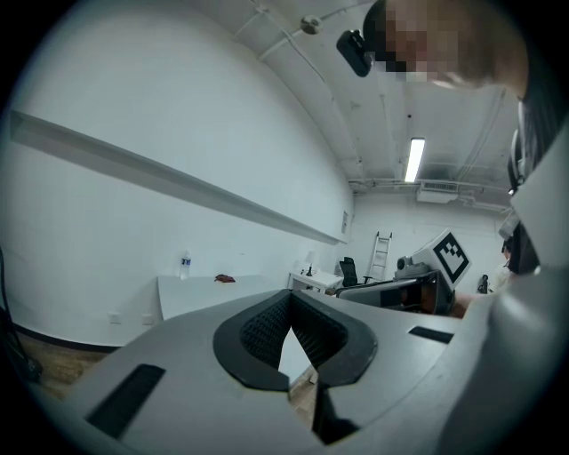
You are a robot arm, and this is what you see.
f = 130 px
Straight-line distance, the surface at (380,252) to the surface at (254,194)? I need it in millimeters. 3338 mm
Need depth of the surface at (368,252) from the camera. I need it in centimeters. 310.8 cm
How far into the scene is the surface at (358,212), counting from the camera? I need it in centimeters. 352.4 cm
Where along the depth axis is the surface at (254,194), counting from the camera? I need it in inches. 41.1 in
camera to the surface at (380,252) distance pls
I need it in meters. 2.897 m
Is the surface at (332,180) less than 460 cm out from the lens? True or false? true
